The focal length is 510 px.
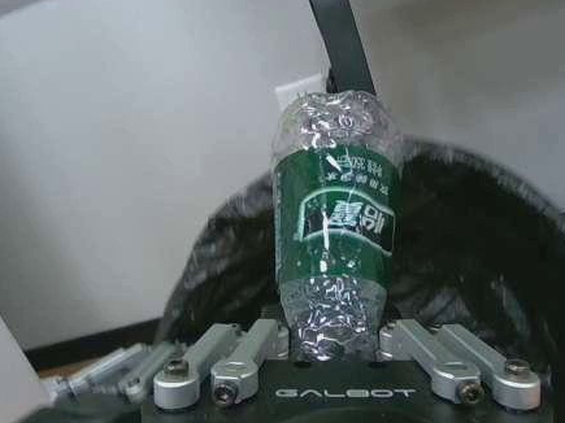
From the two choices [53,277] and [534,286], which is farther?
[53,277]

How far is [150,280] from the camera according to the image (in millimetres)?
1042

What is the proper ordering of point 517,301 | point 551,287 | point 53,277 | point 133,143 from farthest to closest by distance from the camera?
1. point 53,277
2. point 133,143
3. point 517,301
4. point 551,287

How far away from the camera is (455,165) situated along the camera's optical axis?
0.778ft

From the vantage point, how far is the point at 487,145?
0.859 m

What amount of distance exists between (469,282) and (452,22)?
24.83 inches

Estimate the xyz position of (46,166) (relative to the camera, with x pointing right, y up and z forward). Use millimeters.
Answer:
(-441, 84, 962)

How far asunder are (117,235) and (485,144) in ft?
2.317

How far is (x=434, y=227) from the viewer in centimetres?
27.5

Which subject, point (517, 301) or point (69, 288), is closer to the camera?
point (517, 301)

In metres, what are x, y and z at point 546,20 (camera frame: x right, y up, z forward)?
(0.416, 0.303, 0.772)

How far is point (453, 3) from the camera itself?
77.6 centimetres

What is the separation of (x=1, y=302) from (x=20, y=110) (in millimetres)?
432

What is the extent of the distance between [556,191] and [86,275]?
0.917 meters

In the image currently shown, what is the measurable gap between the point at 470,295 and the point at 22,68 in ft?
2.866

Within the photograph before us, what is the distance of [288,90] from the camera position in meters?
0.853

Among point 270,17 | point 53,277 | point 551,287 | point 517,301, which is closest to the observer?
point 551,287

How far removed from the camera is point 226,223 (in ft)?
0.957

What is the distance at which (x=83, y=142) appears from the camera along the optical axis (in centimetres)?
93.4

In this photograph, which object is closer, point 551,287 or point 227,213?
point 551,287

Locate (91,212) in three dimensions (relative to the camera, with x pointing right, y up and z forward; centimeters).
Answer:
(-36.7, -0.1, 99.1)

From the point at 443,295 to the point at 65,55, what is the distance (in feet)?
2.642

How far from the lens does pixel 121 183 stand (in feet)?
3.152
